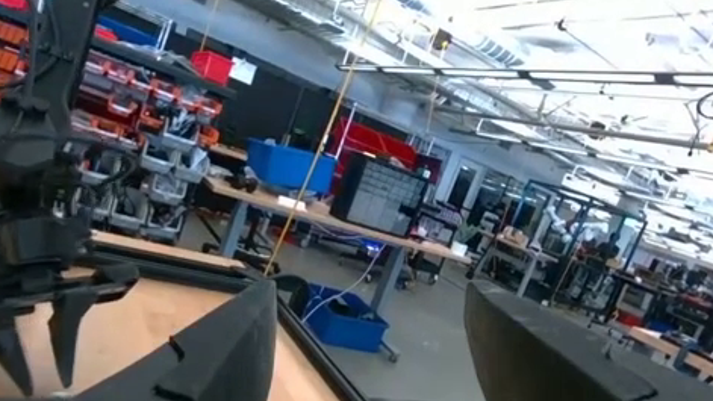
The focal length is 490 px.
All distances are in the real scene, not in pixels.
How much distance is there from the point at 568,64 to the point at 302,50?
261.8cm

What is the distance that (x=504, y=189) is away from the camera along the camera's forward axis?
5.36m

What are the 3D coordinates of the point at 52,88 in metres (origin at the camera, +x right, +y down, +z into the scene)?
(-0.287, -0.106, 0.445)

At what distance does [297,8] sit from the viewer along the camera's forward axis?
4.79 metres

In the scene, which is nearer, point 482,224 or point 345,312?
point 345,312

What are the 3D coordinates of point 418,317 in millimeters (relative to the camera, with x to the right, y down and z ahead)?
(505, 966, 4083)

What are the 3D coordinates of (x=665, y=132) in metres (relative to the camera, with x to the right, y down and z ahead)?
(2.990, -0.657, 4.996)

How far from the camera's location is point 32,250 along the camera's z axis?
0.35 metres

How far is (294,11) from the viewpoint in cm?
483.9

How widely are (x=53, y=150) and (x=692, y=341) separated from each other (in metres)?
2.73

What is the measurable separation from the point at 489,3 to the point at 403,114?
4.355 feet

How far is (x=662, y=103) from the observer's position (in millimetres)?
4859

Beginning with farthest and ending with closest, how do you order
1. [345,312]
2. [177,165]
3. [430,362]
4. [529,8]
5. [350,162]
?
[529,8] > [430,362] > [345,312] > [350,162] > [177,165]

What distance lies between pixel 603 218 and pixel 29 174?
5.61m

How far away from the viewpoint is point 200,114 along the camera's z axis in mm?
2112

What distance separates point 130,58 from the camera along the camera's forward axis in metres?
1.99

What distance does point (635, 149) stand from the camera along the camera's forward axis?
515.4cm

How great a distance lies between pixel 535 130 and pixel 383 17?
2.00 metres

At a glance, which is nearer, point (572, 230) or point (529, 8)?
point (529, 8)

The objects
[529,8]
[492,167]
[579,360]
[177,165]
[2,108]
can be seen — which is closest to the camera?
[579,360]

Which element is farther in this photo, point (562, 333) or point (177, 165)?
point (177, 165)

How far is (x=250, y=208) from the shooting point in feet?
9.04

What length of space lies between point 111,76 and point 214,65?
454 mm
